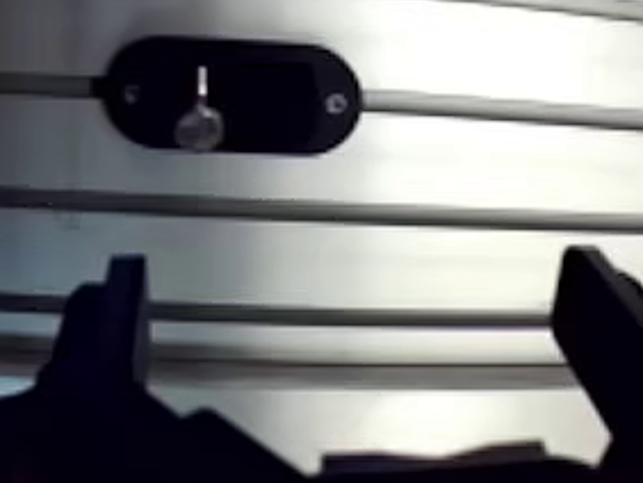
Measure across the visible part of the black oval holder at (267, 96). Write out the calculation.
Actual span ≈ 4.5 cm
Opposite edges: (224, 150), (229, 39)
Span in the image = sqrt((229 - 224)^2 + (150 - 39)^2) = 111 px
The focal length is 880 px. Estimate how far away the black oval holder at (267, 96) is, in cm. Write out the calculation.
Distance = focal length * actual span / span in the image = 880 * 4.5 / 111 = 35.7 cm
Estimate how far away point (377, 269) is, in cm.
38.3
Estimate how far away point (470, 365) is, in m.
0.40
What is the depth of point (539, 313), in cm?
39.5
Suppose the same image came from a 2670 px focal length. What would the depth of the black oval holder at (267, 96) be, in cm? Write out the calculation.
Distance = focal length * actual span / span in the image = 2670 * 4.5 / 111 = 108.2 cm
